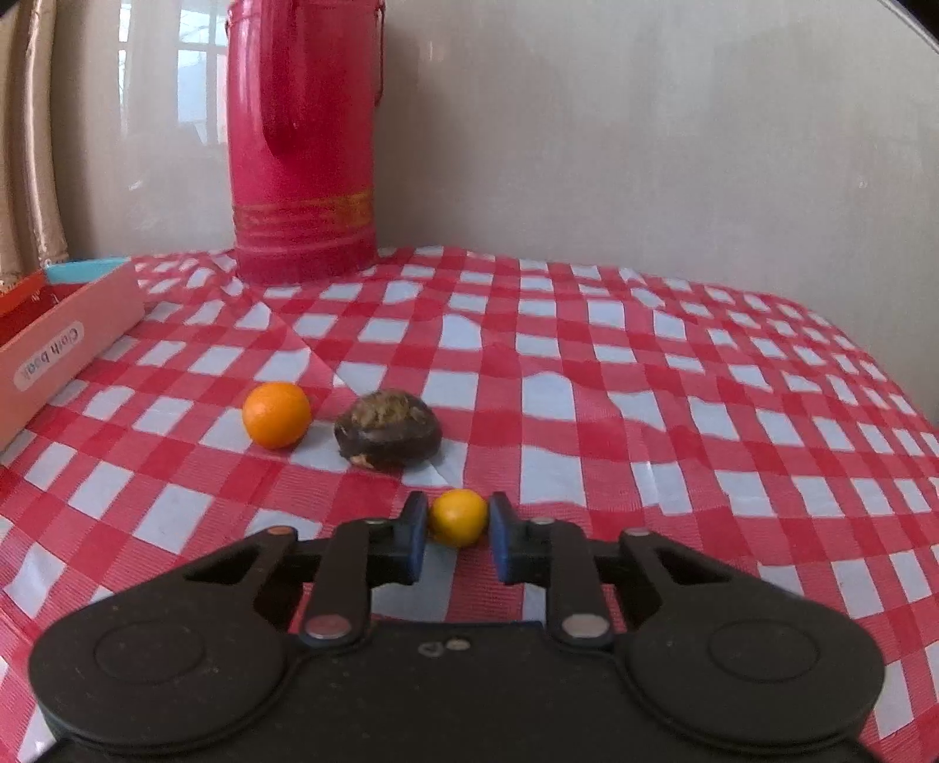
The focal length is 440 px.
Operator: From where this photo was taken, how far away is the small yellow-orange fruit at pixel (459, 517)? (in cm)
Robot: 14.0 cm
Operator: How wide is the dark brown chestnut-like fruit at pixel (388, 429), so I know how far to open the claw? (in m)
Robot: 0.045 m
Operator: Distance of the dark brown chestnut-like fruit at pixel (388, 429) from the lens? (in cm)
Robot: 17.9 cm
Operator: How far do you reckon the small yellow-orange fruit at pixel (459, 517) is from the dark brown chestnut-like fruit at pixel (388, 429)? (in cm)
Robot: 5.5 cm
